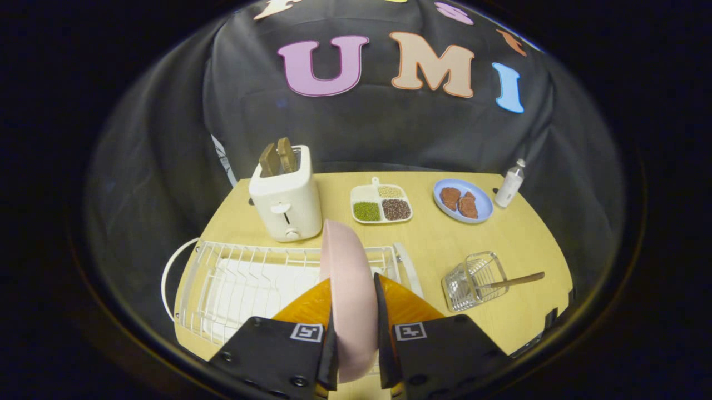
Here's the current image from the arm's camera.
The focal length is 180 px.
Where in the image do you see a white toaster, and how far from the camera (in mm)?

(286,203), 308 mm

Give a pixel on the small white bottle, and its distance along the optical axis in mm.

(510,185), 436 mm

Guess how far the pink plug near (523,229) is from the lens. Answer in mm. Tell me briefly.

I can't answer that: there isn't a pink plug in the photo.

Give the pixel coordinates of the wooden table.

(445,239)

